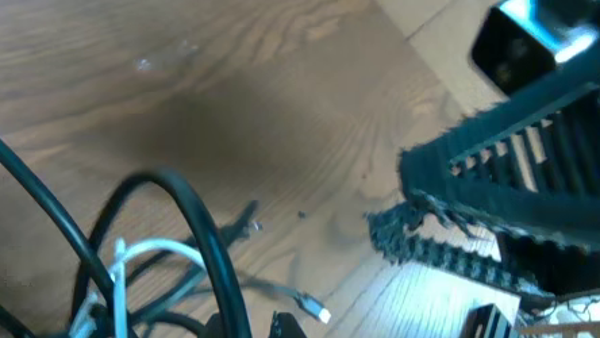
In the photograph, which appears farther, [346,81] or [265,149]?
[346,81]

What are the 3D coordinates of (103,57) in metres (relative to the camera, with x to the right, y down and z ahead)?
(-0.172, -0.098, 0.370)

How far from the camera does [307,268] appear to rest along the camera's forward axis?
1.317 ft

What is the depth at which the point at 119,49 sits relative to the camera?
15.17 inches

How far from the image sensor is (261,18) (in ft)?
1.827

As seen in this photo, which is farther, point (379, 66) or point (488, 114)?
point (379, 66)

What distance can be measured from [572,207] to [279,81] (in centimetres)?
41.9

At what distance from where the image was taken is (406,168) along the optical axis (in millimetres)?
138

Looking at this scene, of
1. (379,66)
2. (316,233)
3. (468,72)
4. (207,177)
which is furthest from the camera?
(468,72)

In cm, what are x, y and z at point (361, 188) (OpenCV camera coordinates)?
(6.9, 2.3, 51.3)

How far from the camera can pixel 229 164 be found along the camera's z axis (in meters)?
0.402

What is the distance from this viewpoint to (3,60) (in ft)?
1.012

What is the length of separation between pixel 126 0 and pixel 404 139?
40.1 cm

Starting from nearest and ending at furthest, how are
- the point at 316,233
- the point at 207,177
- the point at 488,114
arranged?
the point at 488,114, the point at 207,177, the point at 316,233

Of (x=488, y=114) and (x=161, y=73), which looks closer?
(x=488, y=114)

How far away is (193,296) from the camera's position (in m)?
0.316

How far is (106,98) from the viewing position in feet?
1.152

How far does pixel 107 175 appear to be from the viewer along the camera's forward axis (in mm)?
318

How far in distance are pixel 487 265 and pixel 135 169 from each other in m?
0.257

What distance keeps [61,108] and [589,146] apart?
12.89 inches

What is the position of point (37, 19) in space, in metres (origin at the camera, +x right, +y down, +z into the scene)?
(-0.218, -0.124, 0.346)

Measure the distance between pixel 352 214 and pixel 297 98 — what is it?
151 millimetres

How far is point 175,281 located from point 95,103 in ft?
0.518
